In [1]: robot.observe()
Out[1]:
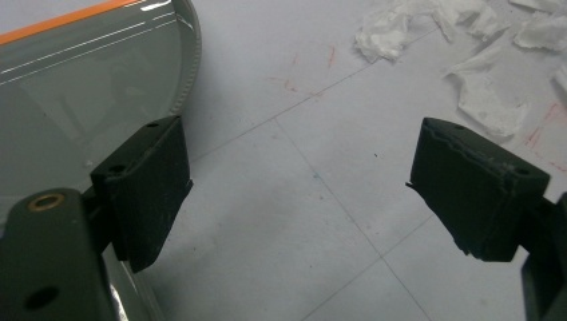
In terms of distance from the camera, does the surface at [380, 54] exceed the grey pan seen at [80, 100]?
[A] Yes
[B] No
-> A
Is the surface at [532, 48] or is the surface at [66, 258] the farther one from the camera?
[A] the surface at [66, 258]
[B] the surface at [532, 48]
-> B
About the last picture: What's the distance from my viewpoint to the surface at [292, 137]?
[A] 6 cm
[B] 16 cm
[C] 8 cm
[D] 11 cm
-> B
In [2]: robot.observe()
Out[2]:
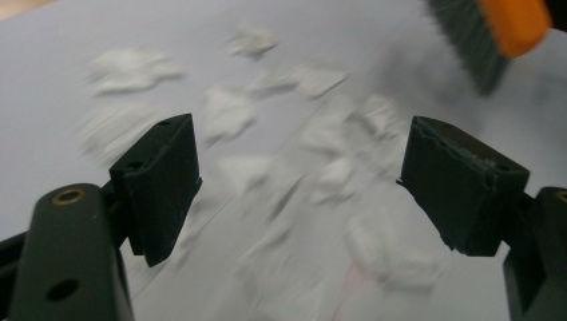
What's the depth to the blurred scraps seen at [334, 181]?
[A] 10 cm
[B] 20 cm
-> B
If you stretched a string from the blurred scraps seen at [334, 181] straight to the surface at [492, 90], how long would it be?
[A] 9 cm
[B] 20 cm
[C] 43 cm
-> B
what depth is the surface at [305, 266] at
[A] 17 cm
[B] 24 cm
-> A
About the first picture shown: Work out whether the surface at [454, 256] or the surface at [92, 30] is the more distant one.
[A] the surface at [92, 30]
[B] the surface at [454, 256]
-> A
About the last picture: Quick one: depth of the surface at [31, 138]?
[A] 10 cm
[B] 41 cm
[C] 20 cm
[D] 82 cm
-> C
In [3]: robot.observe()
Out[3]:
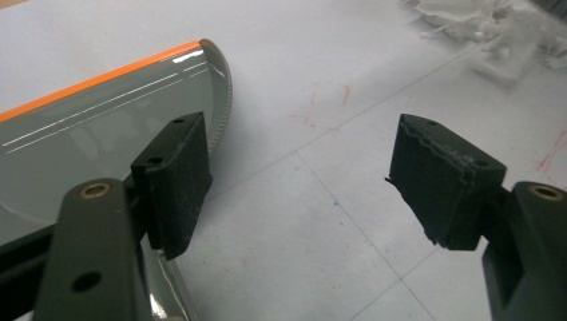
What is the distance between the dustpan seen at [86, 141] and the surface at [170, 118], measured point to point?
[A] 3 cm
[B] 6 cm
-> B
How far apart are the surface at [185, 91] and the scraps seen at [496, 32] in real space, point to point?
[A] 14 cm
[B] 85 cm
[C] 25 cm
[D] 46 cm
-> C
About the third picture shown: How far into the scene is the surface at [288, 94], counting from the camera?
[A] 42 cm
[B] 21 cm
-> B
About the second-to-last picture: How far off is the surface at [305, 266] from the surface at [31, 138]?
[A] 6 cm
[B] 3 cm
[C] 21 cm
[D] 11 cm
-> C
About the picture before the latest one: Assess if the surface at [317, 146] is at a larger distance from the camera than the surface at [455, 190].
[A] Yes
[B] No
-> A
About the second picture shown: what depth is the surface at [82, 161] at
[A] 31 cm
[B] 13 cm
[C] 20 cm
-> C
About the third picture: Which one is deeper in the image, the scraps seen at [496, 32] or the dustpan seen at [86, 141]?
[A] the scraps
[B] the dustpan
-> A
